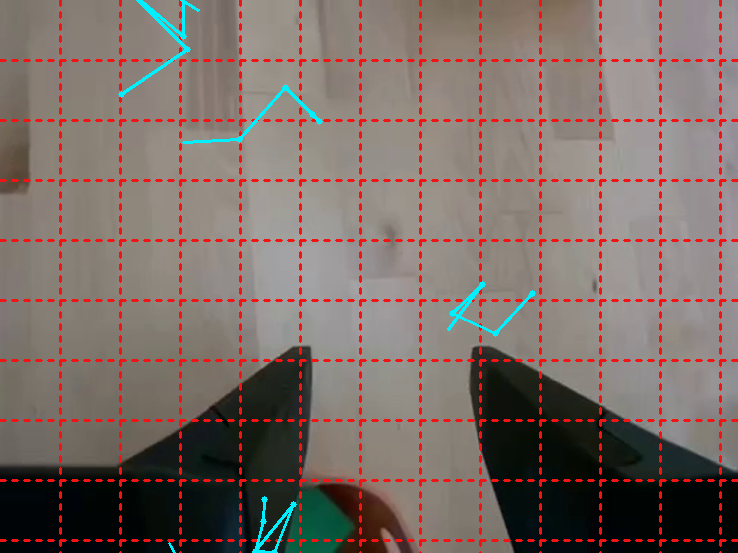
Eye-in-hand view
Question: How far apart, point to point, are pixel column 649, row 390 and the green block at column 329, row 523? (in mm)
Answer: About 204 mm

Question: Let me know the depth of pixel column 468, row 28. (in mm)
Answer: About 300 mm

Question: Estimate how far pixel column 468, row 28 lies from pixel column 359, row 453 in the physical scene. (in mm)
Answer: About 250 mm

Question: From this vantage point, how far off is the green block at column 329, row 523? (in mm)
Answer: About 217 mm

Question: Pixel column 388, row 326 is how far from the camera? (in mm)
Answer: About 252 mm

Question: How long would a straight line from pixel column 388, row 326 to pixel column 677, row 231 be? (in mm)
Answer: About 211 mm

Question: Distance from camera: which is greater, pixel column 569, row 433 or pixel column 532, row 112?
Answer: Pixel column 532, row 112

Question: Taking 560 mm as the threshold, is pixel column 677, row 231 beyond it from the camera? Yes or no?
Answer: No

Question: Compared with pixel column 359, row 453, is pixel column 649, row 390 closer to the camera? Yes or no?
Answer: No

